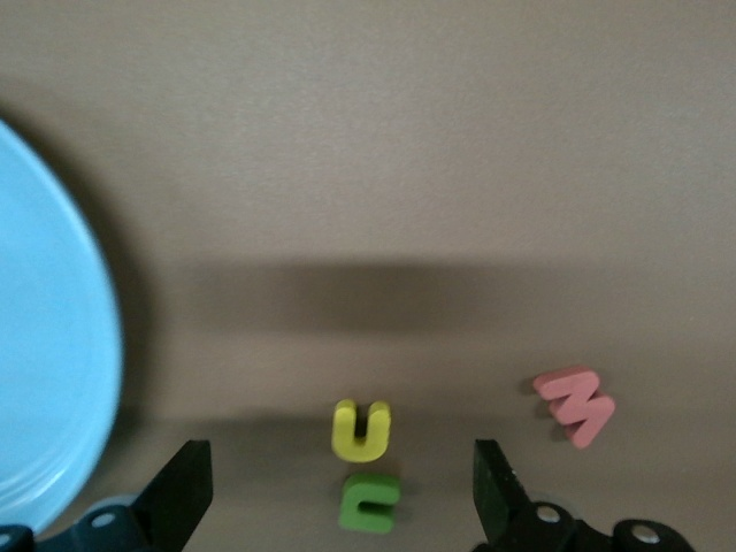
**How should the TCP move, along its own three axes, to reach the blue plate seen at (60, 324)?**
Left by 109 millimeters, up by 45 millimeters, forward by 9 millimeters.

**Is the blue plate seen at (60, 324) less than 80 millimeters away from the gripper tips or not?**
No.

